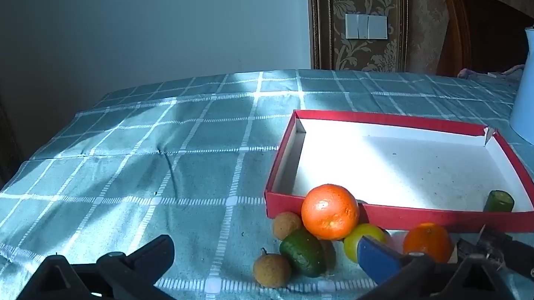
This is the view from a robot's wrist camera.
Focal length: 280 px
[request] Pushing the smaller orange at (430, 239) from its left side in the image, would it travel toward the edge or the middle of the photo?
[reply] the edge
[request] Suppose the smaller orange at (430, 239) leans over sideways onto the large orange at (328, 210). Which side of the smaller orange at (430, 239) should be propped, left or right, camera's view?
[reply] left
